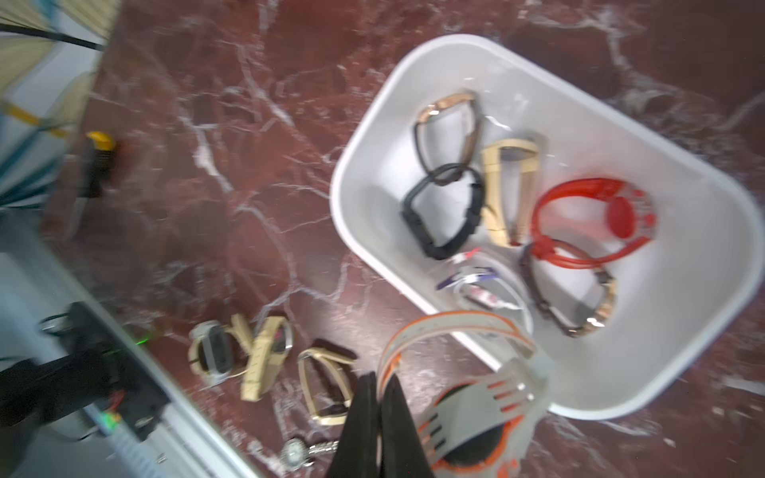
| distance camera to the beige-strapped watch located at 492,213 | 21 centimetres. |
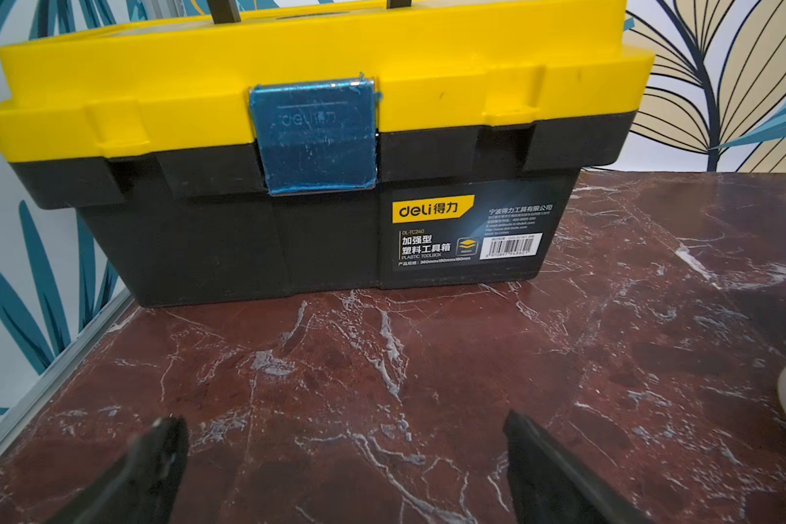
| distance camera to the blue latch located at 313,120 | 17 centimetres. |
